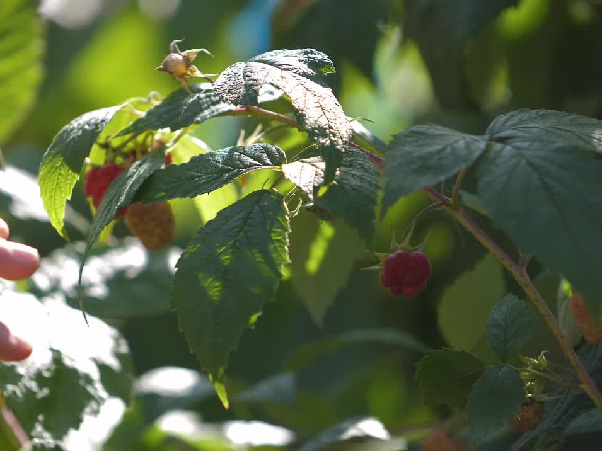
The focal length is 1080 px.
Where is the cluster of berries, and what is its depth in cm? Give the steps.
Pixel: (137, 212)
Edge pixels: (87, 169), (171, 239)
Span in pixels = sqrt((171 - 87)^2 + (239 - 169)^2) = 109 px
Physical span: about 3.8 cm
Distance from the camera = focal length * physical span / span in pixels = 1080 * 3.8 / 109 = 37.7 cm
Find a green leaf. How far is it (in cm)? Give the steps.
Pixel: (229, 277)
Edge pixels: (200, 364), (265, 189)
Span in pixels = sqrt((265 - 200)^2 + (364 - 189)^2) = 187 px
Physical span: about 5.1 cm
Distance from the camera = focal length * physical span / span in pixels = 1080 * 5.1 / 187 = 29.5 cm
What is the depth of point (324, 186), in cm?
28.9
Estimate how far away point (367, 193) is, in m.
0.289
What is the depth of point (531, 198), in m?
0.264
